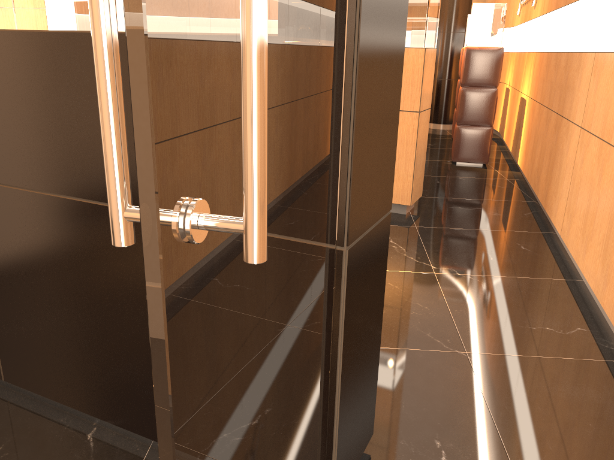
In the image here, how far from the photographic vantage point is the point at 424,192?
18.6ft

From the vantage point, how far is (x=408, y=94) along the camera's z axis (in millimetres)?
4506

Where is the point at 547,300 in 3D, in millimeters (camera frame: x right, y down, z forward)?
(1473, 431, 3254)

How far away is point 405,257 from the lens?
3859 mm

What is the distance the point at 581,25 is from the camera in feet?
13.7

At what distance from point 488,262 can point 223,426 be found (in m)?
3.44

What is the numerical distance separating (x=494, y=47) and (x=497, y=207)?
2512mm

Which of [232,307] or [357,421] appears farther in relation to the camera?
[357,421]

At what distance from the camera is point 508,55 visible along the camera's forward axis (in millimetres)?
9084

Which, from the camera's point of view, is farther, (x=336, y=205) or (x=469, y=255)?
(x=469, y=255)

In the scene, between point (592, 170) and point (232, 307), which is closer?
point (232, 307)

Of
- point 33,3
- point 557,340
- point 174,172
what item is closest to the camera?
point 174,172

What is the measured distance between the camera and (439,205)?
5.21 metres

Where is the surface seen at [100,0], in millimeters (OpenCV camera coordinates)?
(-189, -210, 486)

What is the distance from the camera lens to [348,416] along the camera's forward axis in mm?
1639

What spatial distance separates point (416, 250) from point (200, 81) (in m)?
3.62

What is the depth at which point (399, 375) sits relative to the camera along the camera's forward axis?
8.06 ft

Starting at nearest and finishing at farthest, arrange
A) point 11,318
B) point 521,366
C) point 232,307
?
1. point 232,307
2. point 11,318
3. point 521,366

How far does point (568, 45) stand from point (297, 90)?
4.57 meters

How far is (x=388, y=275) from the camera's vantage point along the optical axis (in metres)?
3.55

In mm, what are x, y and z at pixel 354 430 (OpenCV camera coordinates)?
(156, 659, 1741)

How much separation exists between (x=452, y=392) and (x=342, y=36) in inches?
68.3

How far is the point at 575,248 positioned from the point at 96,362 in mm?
3116
